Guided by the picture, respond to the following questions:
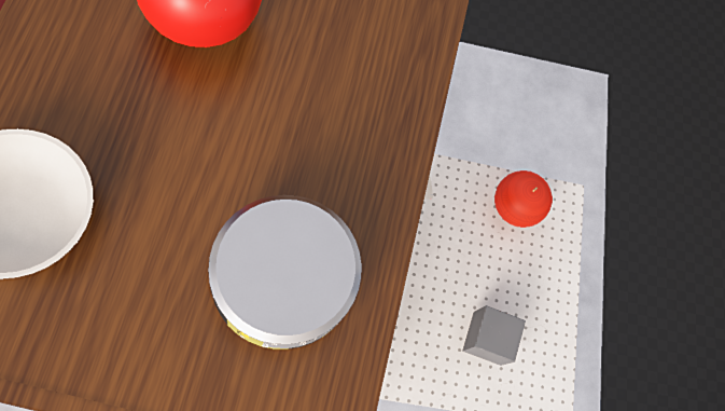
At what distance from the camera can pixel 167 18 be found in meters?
0.416

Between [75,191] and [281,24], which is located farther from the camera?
[281,24]

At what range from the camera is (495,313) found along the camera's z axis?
0.816 metres

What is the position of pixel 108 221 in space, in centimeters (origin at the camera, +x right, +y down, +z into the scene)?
(-14.9, 0.9, 42.4)

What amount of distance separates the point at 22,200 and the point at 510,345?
55.9 centimetres

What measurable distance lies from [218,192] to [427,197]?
1.602 ft

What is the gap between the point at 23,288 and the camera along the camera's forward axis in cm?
40.6

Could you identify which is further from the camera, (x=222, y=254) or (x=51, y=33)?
(x=51, y=33)

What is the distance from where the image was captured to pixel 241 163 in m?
0.447

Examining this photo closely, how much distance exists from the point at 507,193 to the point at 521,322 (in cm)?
15.4

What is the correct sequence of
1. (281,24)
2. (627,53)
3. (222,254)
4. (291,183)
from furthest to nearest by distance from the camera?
1. (627,53)
2. (281,24)
3. (291,183)
4. (222,254)

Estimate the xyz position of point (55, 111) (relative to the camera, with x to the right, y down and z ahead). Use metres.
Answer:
(-0.186, -0.057, 0.438)

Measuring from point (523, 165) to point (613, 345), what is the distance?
90.4 centimetres

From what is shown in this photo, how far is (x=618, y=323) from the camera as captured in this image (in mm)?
1678

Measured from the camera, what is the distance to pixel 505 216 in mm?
869

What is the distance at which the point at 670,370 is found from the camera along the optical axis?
5.461 feet

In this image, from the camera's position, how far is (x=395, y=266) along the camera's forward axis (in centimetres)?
44.4

